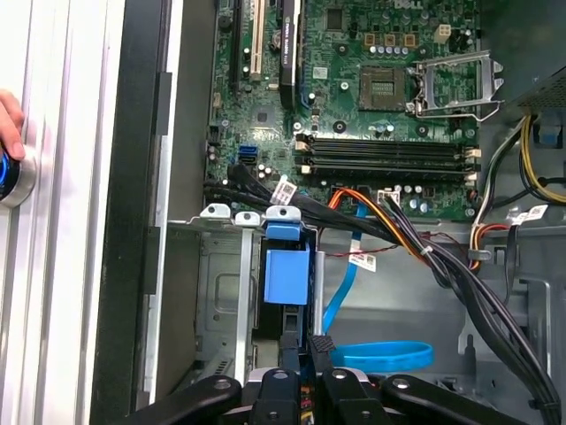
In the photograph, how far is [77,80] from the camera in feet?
1.161

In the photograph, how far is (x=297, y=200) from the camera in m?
0.249

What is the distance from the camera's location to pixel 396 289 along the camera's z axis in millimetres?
326

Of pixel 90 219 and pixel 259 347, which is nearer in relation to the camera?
pixel 259 347

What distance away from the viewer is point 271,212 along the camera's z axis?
174 mm

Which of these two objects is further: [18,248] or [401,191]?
[18,248]

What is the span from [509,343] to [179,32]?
249 millimetres

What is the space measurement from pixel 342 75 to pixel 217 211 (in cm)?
21.6

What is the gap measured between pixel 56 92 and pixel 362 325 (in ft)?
1.249

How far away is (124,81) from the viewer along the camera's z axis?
0.166 meters

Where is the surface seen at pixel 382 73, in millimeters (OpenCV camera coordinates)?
(94, -132, 322)

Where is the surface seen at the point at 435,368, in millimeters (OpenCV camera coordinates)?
(142, 140, 319)

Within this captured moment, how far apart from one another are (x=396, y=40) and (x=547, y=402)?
30.1 cm

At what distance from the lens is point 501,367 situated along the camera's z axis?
0.896ft

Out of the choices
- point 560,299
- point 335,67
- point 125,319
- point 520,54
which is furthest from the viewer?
point 335,67

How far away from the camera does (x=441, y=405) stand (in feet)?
0.319

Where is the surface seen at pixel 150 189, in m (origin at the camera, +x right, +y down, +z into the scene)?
(-0.061, -0.013, 0.165)

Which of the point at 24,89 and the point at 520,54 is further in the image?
the point at 24,89

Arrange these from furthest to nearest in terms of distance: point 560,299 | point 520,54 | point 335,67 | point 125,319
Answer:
point 335,67 > point 520,54 > point 560,299 > point 125,319

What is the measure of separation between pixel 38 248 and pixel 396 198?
1.117 ft

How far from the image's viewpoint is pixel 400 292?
0.326 meters

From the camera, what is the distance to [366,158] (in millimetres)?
308

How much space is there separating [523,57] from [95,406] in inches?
14.07
